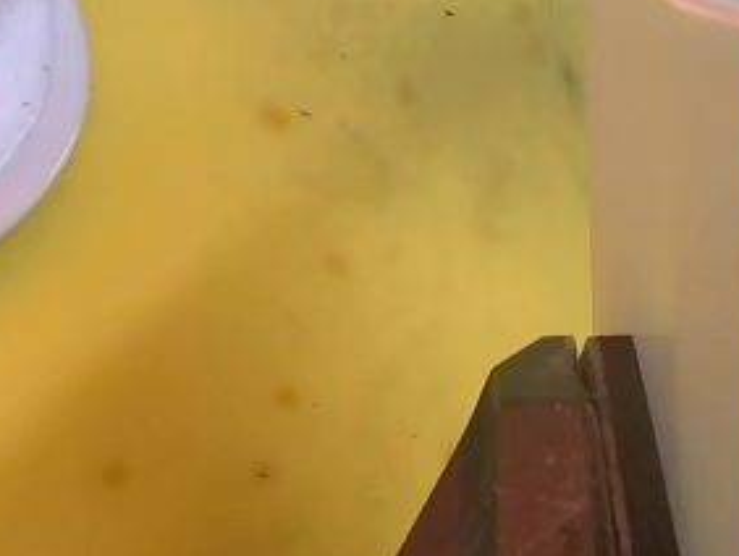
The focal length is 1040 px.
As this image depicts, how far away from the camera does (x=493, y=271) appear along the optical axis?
224 millimetres

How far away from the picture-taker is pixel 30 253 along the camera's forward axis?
170 millimetres

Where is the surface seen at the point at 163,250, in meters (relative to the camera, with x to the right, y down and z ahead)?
(-0.034, -0.004, 0.182)

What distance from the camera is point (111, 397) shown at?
16.1 centimetres

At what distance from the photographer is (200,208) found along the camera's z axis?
0.630ft

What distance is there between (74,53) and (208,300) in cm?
4.7

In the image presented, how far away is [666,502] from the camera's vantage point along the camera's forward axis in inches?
2.53

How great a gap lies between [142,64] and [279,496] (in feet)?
0.29

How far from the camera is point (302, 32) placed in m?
0.24

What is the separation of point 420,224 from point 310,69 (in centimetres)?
4.3

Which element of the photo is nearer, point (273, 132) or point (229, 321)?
point (229, 321)

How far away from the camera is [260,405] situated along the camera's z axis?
6.82 inches

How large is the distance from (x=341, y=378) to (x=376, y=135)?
0.218 ft

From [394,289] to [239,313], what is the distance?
1.39 inches

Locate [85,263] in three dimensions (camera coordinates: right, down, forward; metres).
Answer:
(-0.045, -0.002, 0.174)

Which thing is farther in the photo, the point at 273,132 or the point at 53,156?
the point at 273,132

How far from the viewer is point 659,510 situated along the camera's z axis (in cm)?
6.4

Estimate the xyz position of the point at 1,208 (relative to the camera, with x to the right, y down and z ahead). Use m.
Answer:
(-0.052, -0.010, 0.158)

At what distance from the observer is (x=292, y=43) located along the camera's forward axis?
23.2cm
